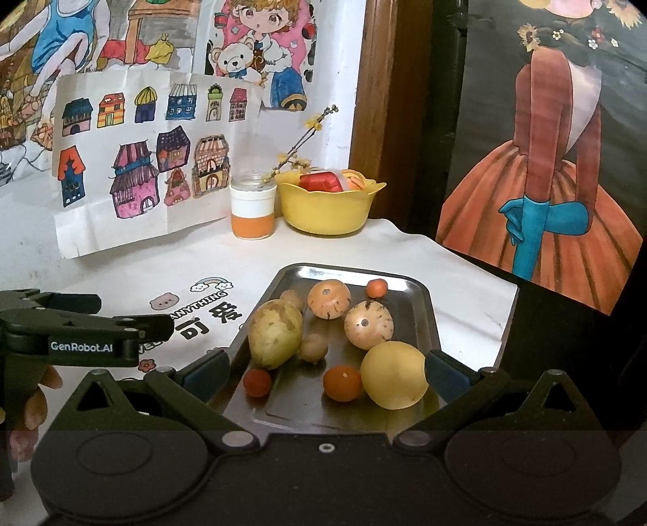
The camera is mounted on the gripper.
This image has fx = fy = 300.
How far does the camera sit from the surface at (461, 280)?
The surface at (461, 280) sits about 0.48 m away.
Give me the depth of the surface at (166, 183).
Somewhere near 0.41 m.
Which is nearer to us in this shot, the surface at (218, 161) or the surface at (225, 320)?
Going with the surface at (225, 320).
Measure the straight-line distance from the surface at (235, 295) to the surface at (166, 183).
Around 0.21 m, point to point.
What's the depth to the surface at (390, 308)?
The surface at (390, 308) sits about 0.38 m away.
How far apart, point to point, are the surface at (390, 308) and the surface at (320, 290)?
Approximately 0.10 m.
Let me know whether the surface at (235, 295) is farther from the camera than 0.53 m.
No
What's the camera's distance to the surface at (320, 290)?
I'd say 0.34 m.
